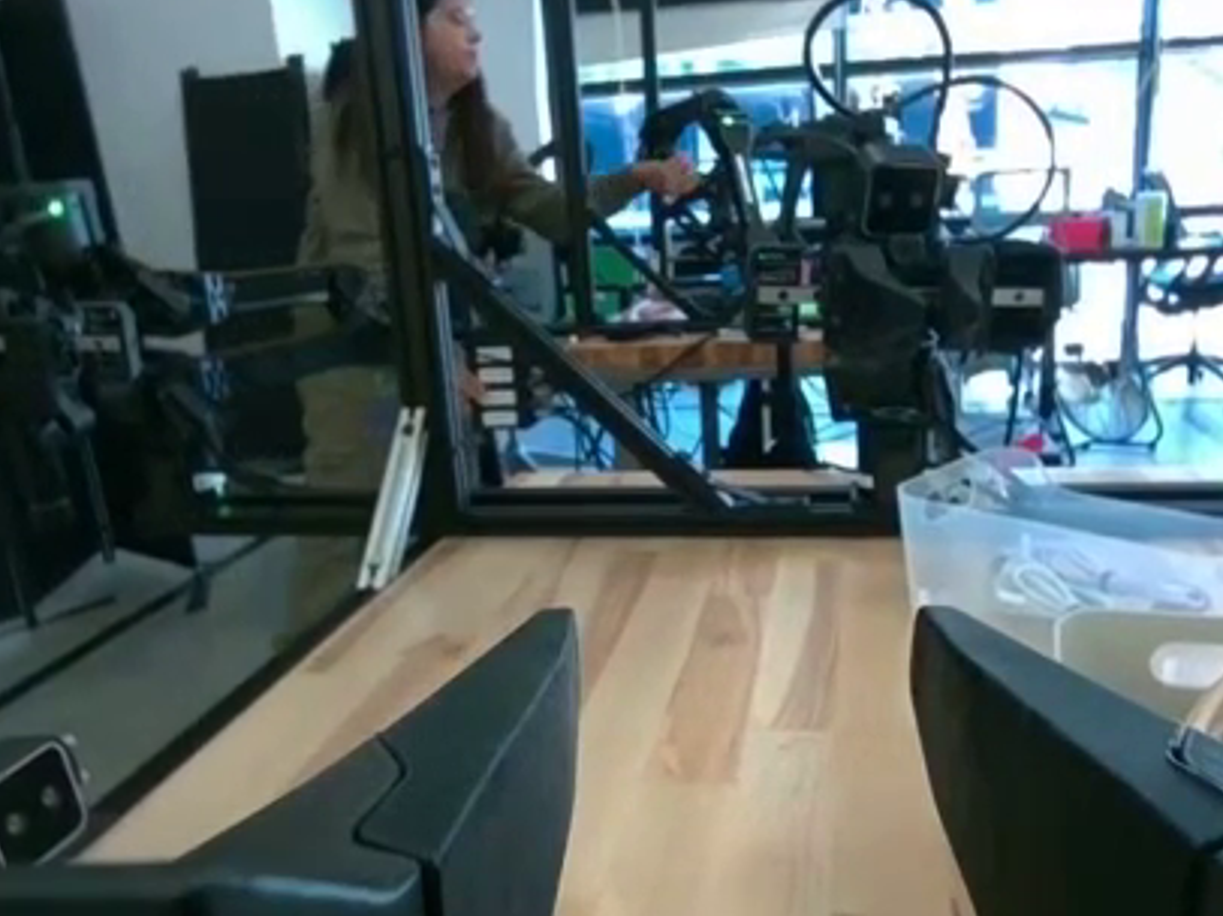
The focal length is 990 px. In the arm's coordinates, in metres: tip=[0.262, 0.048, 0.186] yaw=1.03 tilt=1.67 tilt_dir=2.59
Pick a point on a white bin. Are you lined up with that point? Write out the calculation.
White bin: pixel (1025, 549)
Spot straight below the gripper: below the picture
Gap right in the picture ≈ 0.163 m
Gap up in the picture ≈ 0.391 m
Picture right, in the arm's axes = (cos(yaw), sin(yaw)) = (cos(1.03), sin(1.03)) = (0.515, 0.857)
Picture up, in the arm's axes = (-sin(yaw), cos(yaw)) = (-0.857, 0.515)
Move = gap right × picture right + gap up × picture up = 0.163 × (0.515, 0.857) + 0.391 × (-0.857, 0.515) = (-0.251, 0.341) m
Target = tip + move = (0.262, 0.048) + (-0.251, 0.341) = (0.011, 0.389) m
Distance to move = √((-0.251)² + 0.341²) = 0.423 m
Lined up (within 0.02 m)? 0.423 ≥ 0.02, so no
